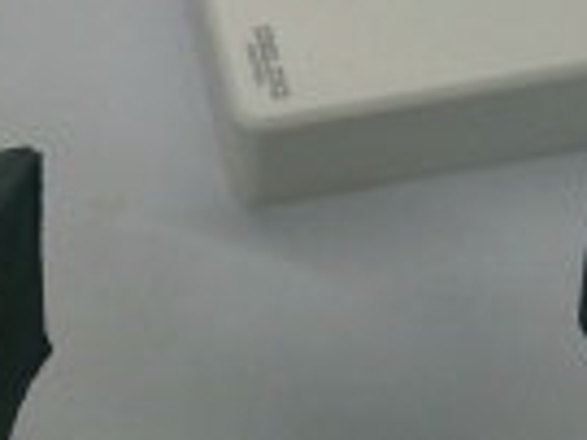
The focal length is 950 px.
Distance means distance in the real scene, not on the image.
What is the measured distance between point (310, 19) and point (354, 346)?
0.05 metres

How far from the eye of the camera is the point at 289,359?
0.15m

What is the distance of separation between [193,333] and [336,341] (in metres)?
0.02

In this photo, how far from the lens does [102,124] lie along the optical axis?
17.5 cm

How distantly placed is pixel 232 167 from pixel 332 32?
0.092 ft

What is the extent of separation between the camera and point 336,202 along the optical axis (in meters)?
0.17

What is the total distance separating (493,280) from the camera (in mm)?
162

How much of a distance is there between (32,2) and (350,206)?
8.0 cm

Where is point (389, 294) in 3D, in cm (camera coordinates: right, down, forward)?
(1.6, 1.2, 16.0)

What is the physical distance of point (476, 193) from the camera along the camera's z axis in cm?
17.1

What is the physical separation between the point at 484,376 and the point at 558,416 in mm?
12

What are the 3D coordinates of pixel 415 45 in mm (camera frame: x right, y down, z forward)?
(20, -28, 154)

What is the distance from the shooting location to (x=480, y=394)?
152mm

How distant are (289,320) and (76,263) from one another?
0.04 metres

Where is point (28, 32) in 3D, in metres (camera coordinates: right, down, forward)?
(-0.054, -0.038, 0.186)

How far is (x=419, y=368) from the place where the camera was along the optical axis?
0.15m

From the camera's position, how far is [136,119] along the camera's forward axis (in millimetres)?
176

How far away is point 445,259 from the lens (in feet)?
0.54
